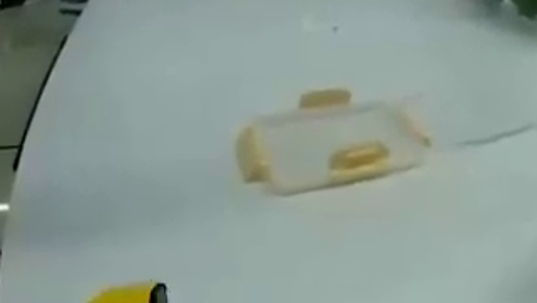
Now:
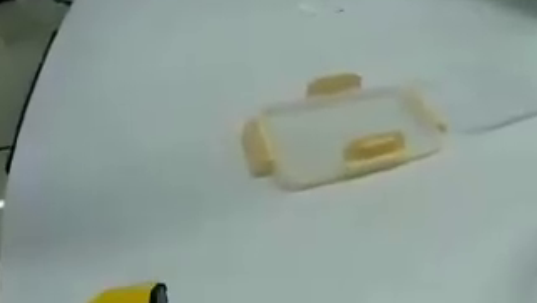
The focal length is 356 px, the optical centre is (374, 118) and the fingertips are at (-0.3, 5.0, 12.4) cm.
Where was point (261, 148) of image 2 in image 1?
[254, 154]
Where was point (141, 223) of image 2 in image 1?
[139, 221]
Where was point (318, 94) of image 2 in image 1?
[310, 107]
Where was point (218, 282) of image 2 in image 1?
[208, 276]
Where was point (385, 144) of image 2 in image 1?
[370, 155]
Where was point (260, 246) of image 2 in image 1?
[249, 245]
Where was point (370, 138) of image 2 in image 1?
[356, 148]
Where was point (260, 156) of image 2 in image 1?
[252, 162]
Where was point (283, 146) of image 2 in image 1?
[274, 154]
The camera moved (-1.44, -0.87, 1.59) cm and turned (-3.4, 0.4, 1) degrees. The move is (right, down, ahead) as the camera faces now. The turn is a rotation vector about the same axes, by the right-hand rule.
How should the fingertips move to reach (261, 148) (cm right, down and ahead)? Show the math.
Match in image 1: (254, 154)
Lens distortion: too large to triangulate
Depth ≈ 31.3 cm
Right of the camera ≈ -10.3 cm
Down from the camera ≈ 2.7 cm
Offset = (right, down, depth) − fingertips = (-10.3, 2.7, 31.3) − (-0.3, 5.0, 12.4) = (-10.0, -2.3, 18.9) cm
Between the fingers? no
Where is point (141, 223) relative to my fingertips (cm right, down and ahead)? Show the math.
Match in image 1: (139, 221)
Lens distortion: too large to triangulate
Depth ≈ 23.3 cm
Right of the camera ≈ -18.9 cm
Down from the camera ≈ 8.5 cm
Offset = (right, down, depth) − fingertips = (-18.9, 8.5, 23.3) − (-0.3, 5.0, 12.4) = (-18.6, 3.5, 10.9) cm
Between the fingers? no
